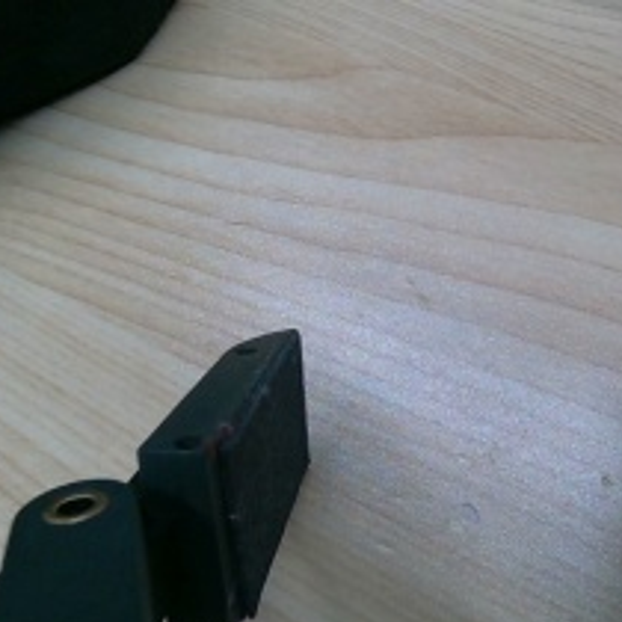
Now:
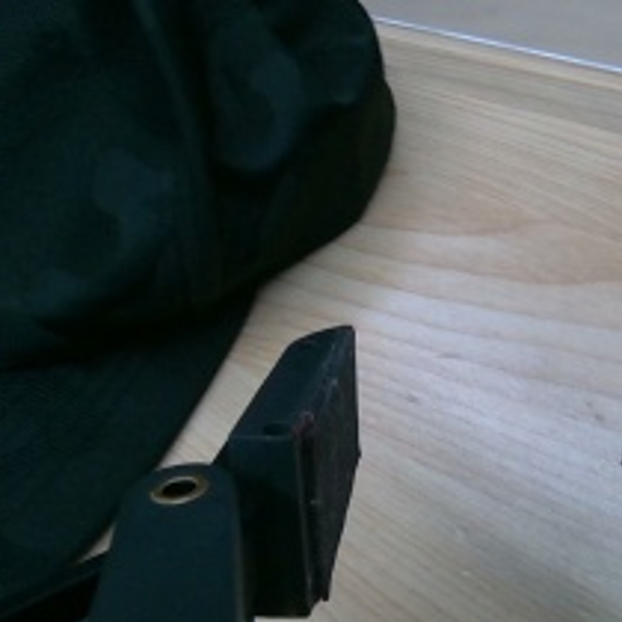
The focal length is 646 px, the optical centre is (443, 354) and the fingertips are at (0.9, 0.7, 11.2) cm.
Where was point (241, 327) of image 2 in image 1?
out of view
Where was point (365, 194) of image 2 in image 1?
[147, 29]
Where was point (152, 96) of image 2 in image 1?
out of view
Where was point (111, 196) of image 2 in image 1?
out of view
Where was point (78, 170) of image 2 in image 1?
out of view
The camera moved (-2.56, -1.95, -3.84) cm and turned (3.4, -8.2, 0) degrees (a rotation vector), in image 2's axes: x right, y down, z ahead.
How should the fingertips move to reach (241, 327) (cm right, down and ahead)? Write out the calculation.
Same point in image 1: out of view, so can't triangulate
Depth by eye ~ 19.1 cm
Right of the camera = (x - centre x) * depth / focal length = (241 - 443) * 19.1 / 646 = -6.0 cm
Down from the camera = (y - centre y) * depth / focal length = (327 - 354) * 19.1 / 646 = -0.8 cm
Offset = (right, down, depth) - fingertips = (-6.0, -0.8, 19.1) - (0.9, 0.7, 11.2) = (-6.9, -1.5, 7.9) cm
Between the fingers? no
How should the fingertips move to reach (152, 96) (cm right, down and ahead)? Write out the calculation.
Same point in image 1: out of view, so can't triangulate
Depth by eye ~ 15.8 cm
Right of the camera = (x - centre x) * depth / focal length = (152 - 443) * 15.8 / 646 = -7.1 cm
Down from the camera = (y - centre y) * depth / focal length = (96 - 354) * 15.8 / 646 = -6.3 cm
Offset = (right, down, depth) - fingertips = (-7.1, -6.3, 15.8) - (0.9, 0.7, 11.2) = (-8.0, -7.0, 4.6) cm
Between the fingers? no
